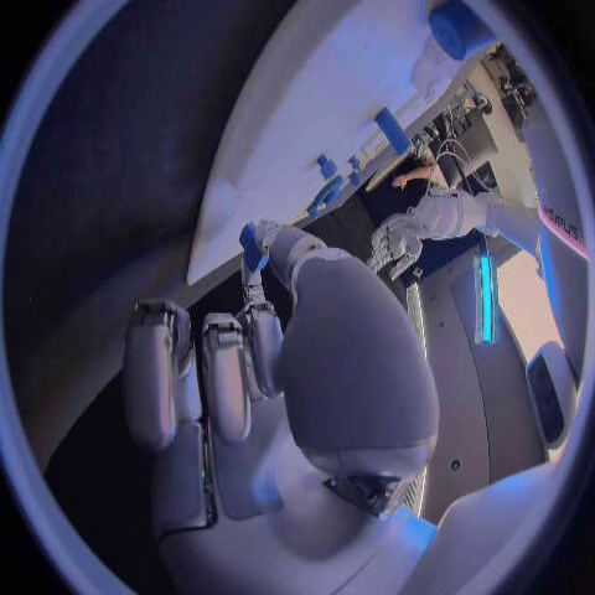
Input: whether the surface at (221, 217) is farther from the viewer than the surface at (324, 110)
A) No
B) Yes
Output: B)
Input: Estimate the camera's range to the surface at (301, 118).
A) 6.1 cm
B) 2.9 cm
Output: A)
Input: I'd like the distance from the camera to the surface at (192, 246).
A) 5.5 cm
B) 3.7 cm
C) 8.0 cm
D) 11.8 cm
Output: D)
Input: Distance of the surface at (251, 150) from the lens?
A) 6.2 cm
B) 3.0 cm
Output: A)
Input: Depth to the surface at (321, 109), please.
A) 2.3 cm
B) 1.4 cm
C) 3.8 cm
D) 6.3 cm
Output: D)
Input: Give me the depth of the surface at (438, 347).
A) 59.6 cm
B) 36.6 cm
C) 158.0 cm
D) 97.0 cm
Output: C)
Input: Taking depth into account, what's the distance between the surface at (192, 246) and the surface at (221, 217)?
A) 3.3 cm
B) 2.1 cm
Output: A)
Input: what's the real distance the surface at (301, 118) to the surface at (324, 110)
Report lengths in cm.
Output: 1.5 cm
